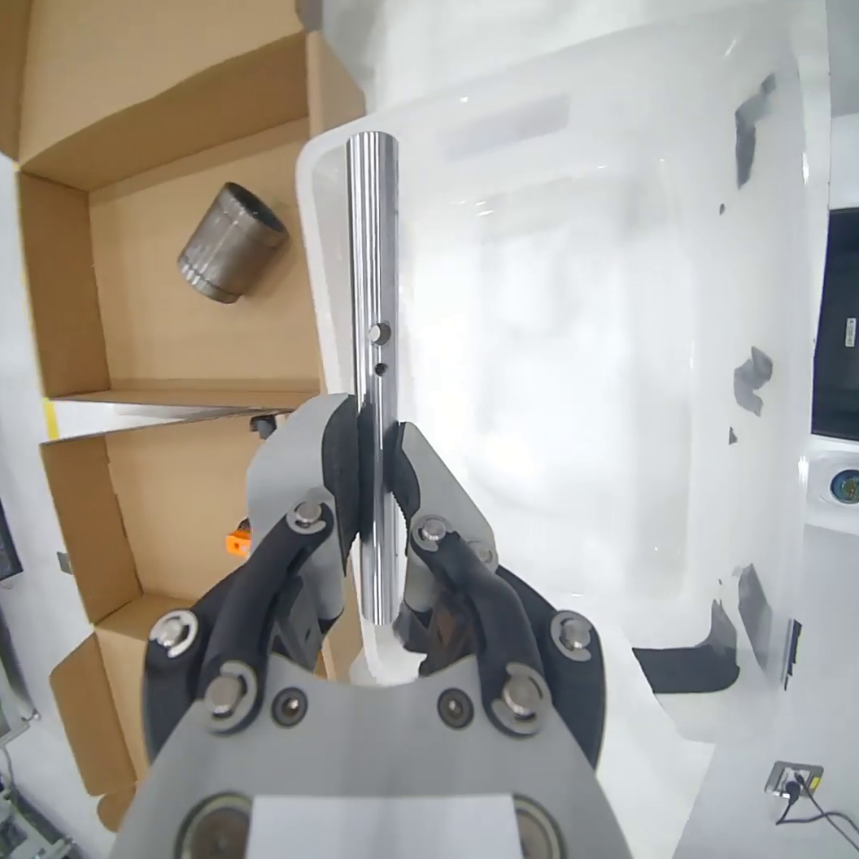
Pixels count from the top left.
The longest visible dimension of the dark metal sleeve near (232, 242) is 8 cm.
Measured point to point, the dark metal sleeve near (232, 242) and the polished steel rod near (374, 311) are 20 cm apart.
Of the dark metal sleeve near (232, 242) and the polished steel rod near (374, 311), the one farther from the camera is the dark metal sleeve.
